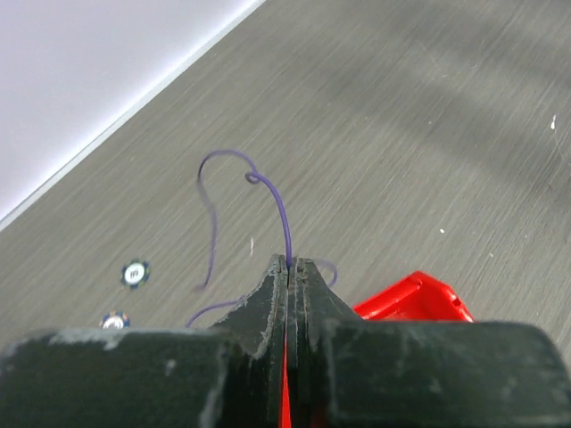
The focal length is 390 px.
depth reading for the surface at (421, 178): 51cm.
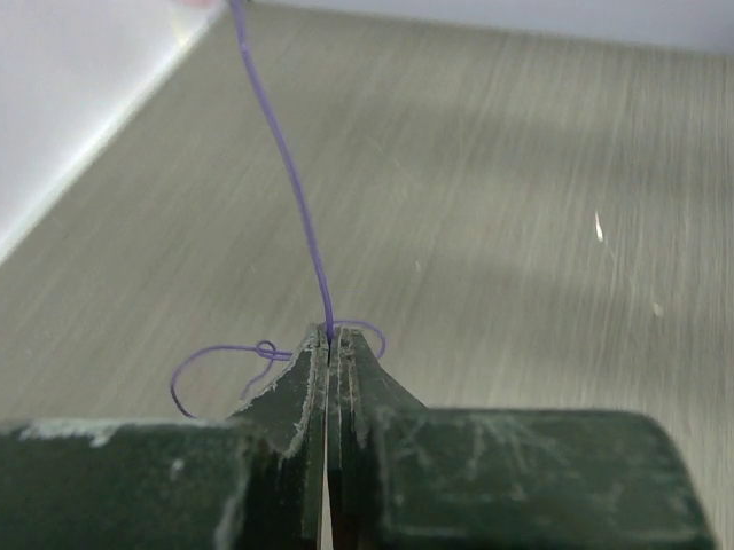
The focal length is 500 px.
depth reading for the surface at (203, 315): 44cm.
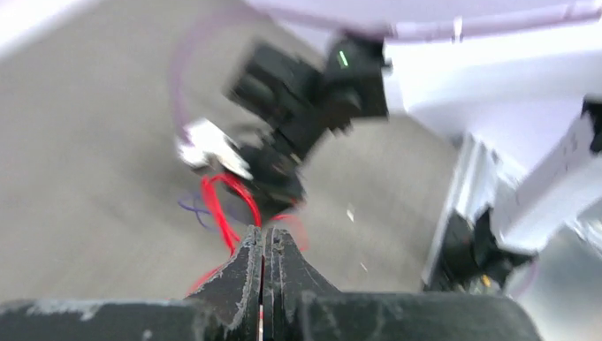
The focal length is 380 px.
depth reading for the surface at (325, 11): 76cm.
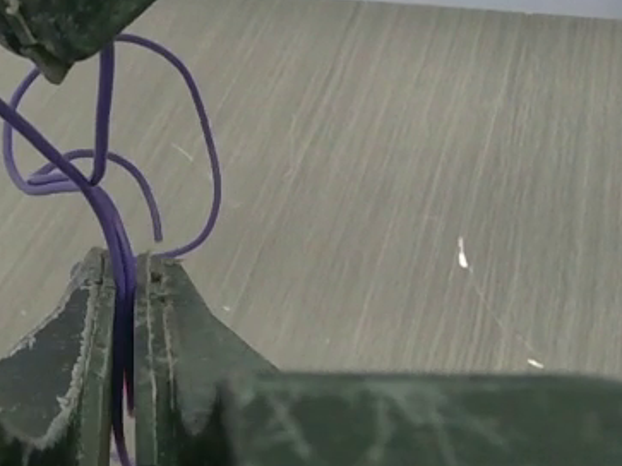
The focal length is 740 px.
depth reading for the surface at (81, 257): 56cm.
